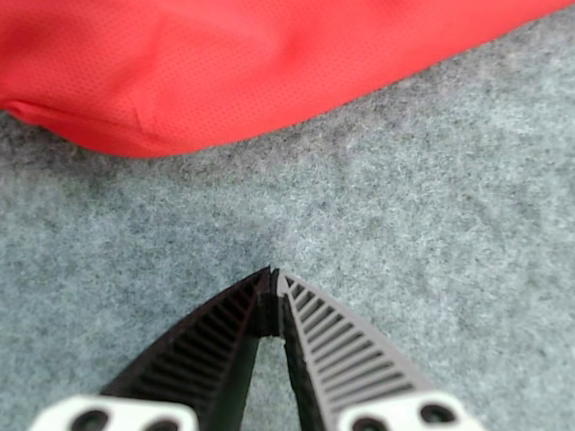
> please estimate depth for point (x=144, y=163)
about 13.0 cm
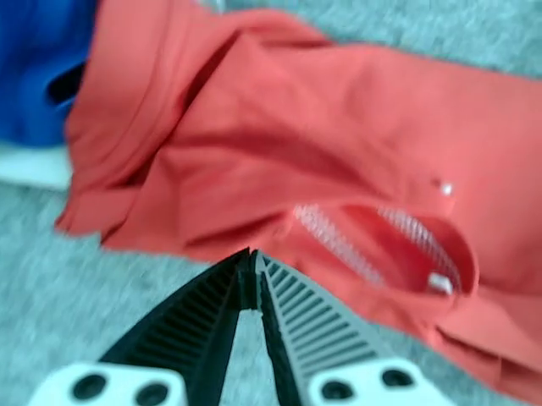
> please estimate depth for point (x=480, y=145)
about 16.1 cm
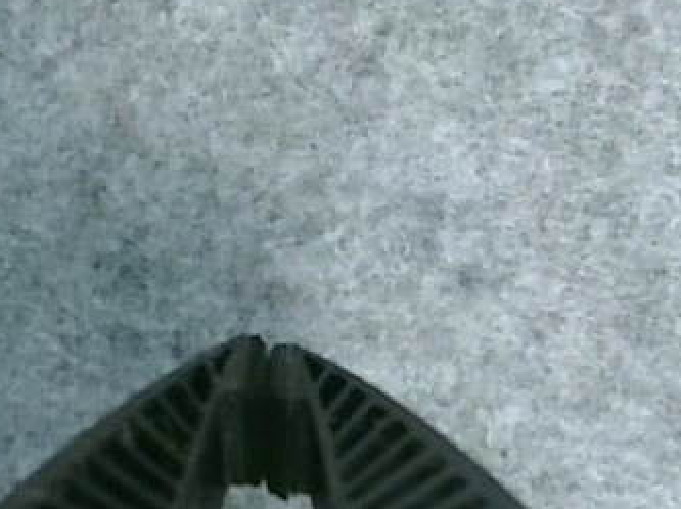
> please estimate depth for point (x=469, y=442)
about 14.0 cm
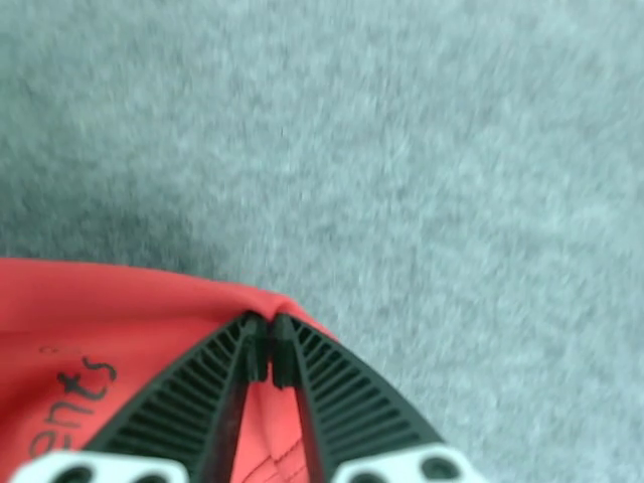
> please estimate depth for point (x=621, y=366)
about 24.2 cm
